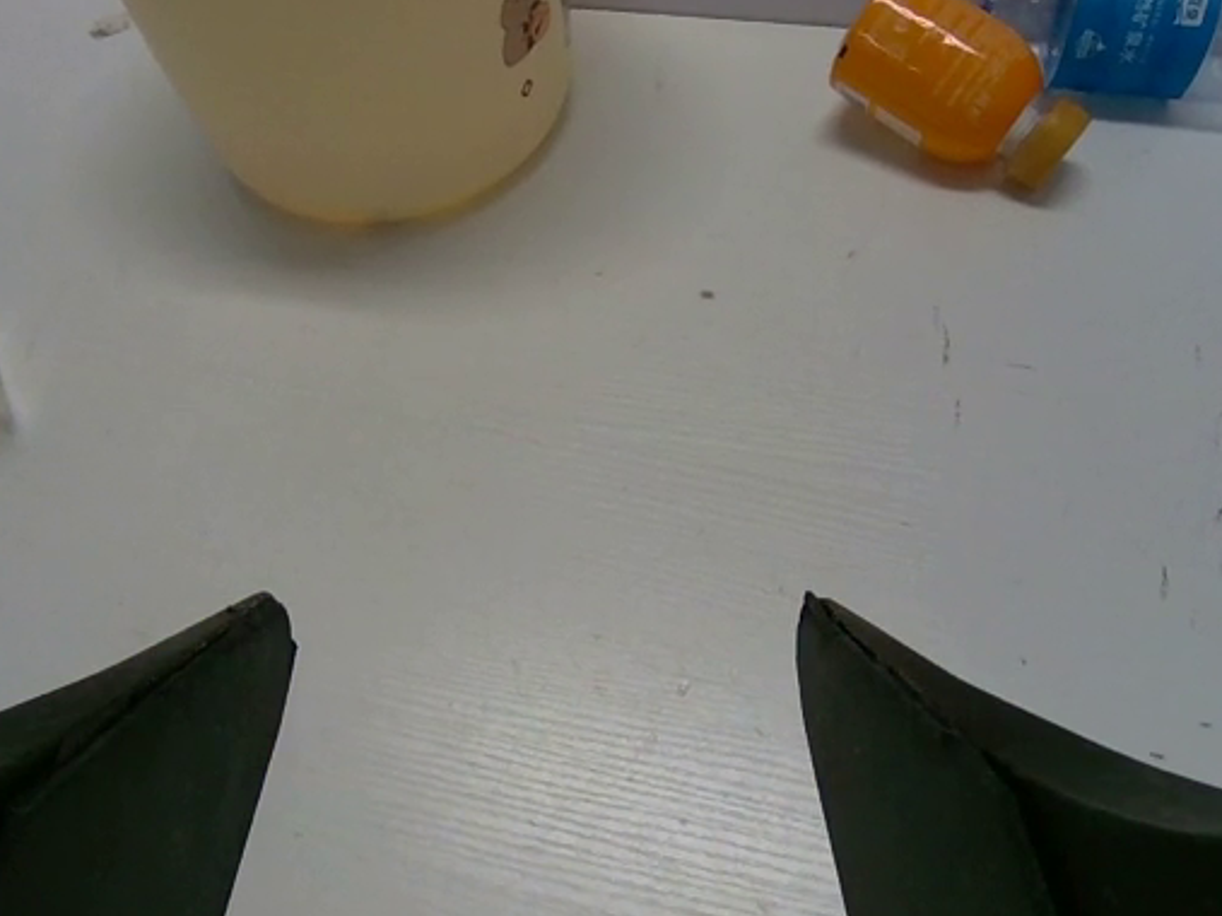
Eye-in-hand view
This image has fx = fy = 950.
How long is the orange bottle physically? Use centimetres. 12
